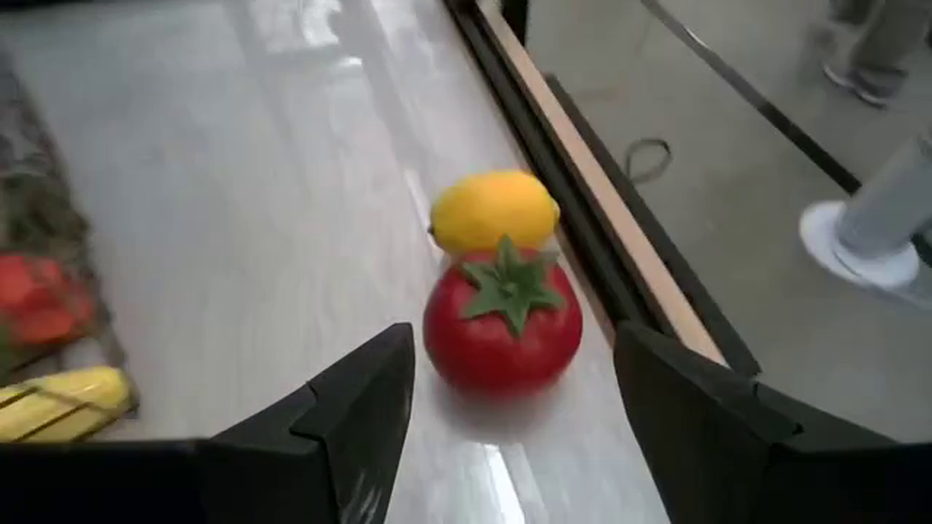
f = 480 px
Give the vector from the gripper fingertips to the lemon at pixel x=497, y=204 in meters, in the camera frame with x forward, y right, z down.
(0.130, 0.002, -0.049)
